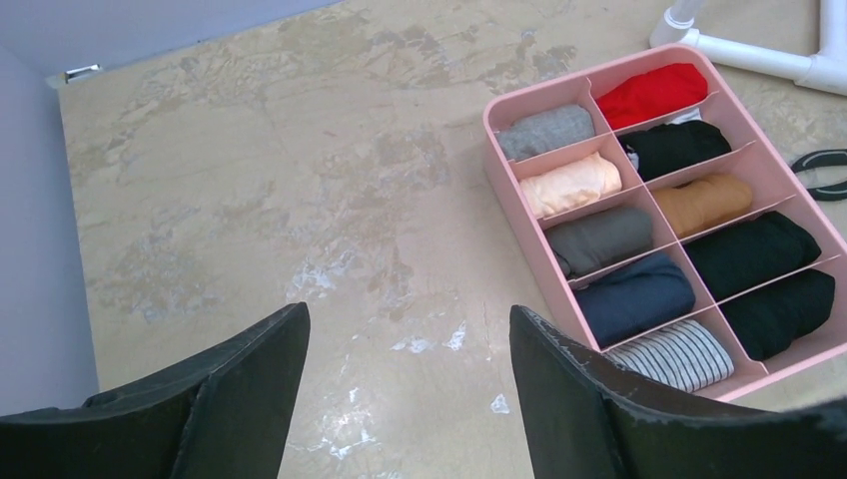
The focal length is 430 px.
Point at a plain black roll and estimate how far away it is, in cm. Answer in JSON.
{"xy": [760, 248], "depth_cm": 36.7}
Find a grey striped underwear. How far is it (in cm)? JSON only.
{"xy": [677, 354], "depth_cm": 34.3}
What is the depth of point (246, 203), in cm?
46.0
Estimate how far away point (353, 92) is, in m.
0.509
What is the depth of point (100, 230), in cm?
45.0
